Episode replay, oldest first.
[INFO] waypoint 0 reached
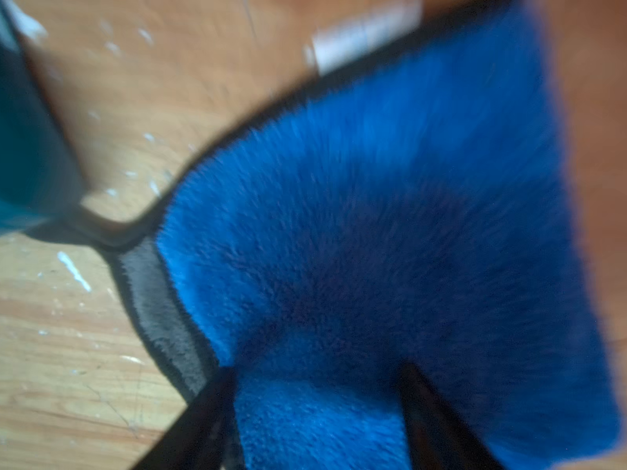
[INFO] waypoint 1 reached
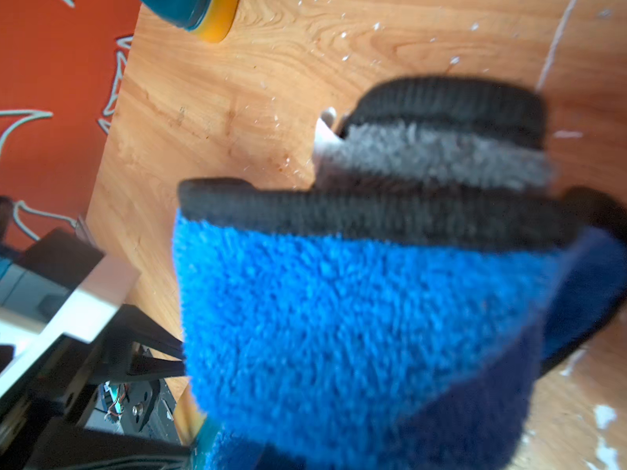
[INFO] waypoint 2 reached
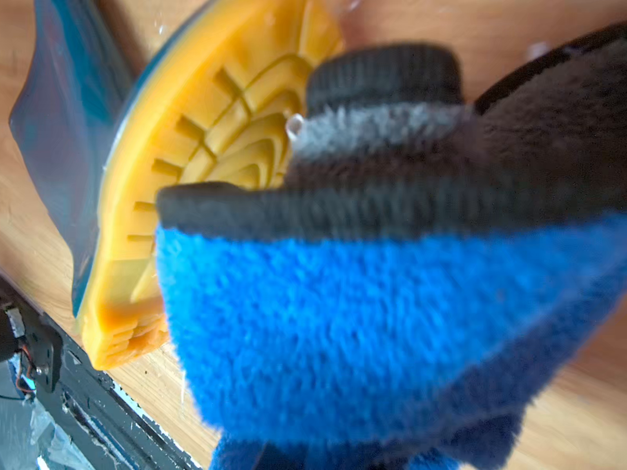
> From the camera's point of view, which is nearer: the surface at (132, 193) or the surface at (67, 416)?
the surface at (132, 193)
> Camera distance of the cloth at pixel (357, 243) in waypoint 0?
roughly 9.5 cm
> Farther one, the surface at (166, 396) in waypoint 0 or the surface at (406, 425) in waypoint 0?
the surface at (166, 396) in waypoint 0
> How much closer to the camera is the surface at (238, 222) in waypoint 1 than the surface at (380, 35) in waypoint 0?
2.9 cm
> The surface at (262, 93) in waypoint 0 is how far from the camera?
roughly 9.0 cm
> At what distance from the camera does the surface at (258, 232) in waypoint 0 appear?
roughly 9.5 cm
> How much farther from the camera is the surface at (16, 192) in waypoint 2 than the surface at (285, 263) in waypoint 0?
24.7 cm
